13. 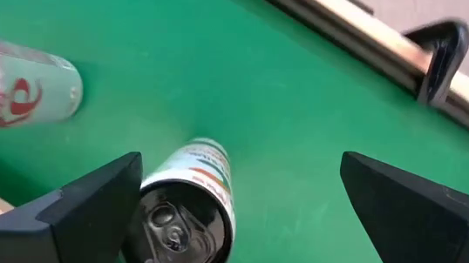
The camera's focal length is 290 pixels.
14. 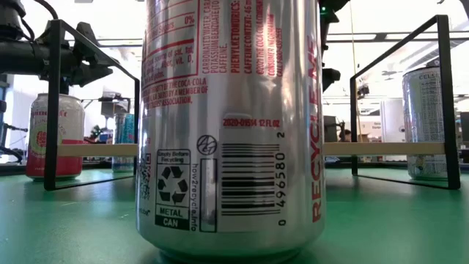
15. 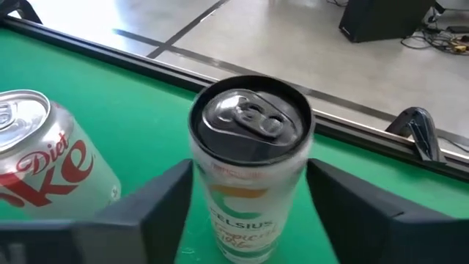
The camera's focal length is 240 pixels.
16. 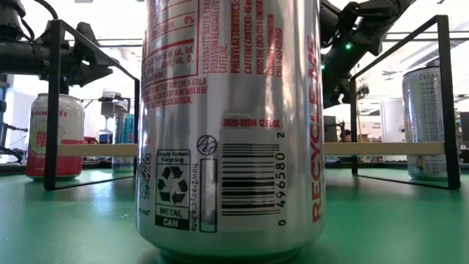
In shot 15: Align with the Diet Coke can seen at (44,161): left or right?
left
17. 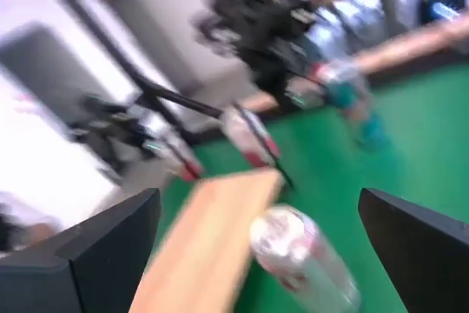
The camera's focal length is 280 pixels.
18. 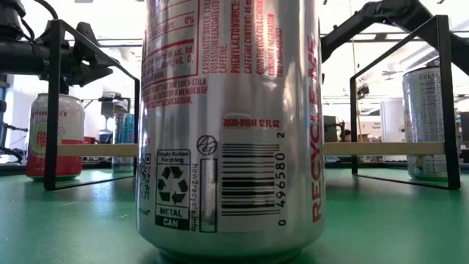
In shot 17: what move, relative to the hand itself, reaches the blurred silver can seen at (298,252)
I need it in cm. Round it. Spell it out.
four centimetres right; eleven centimetres down; eleven centimetres forward
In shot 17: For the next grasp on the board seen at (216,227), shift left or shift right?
left
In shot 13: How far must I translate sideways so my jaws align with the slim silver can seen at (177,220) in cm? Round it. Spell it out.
three centimetres left
